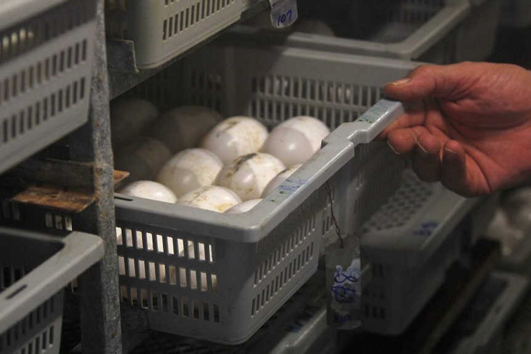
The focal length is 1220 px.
the white egg at 185,126 maximum length: 7.0 cm
the hanging white tag at 343,278 real width: 2.9 cm
the white egg at 185,126 real width: 4.0 cm
the hanging white tag at 343,278 real-world length: 12.2 cm
the white egg at 185,126 to the stacked plastic tray at 281,225 dist: 25.7 cm
the stacked plastic tray at 281,225 depth estimate: 93.8 cm
